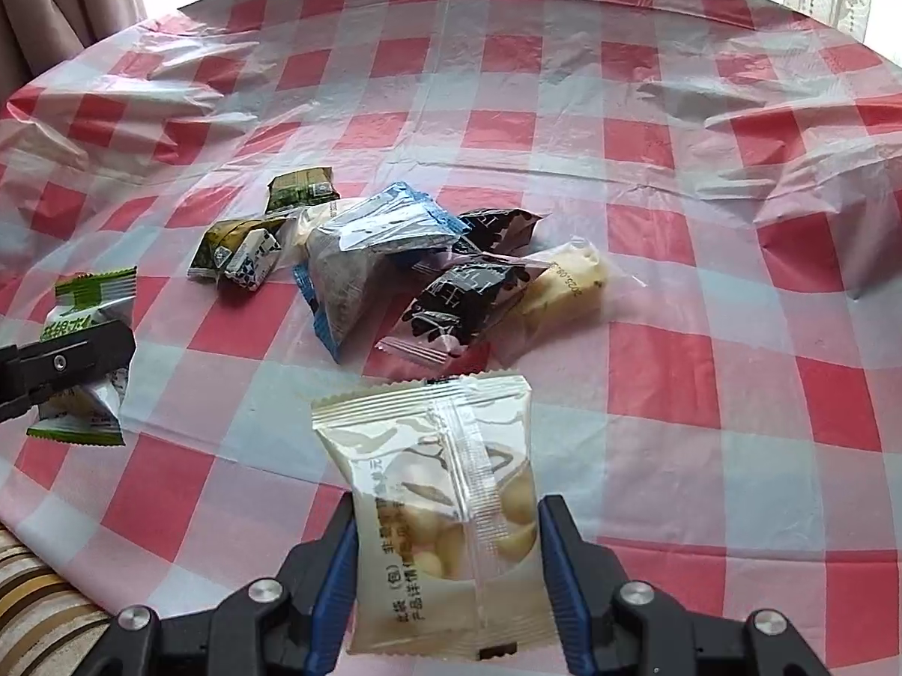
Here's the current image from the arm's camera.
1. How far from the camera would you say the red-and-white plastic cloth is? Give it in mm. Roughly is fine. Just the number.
180
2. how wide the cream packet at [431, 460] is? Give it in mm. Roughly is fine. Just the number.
44
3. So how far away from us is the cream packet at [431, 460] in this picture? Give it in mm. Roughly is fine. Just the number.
116
